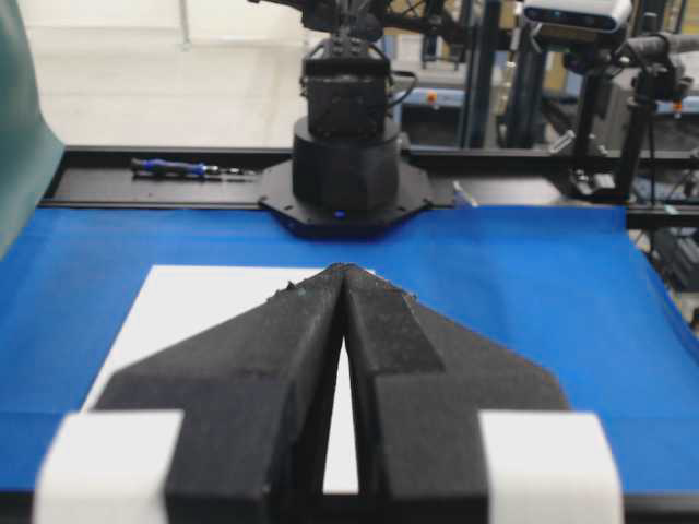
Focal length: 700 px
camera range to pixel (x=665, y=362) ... 98 mm
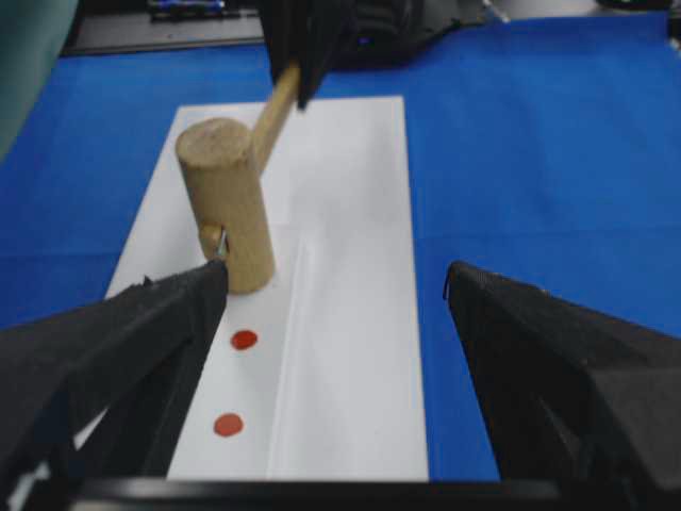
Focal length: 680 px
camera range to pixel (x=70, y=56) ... 784 mm
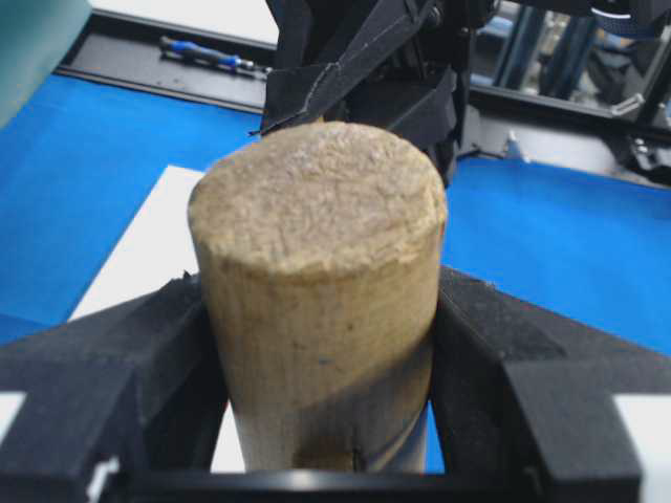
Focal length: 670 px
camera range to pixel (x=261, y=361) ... 109 mm
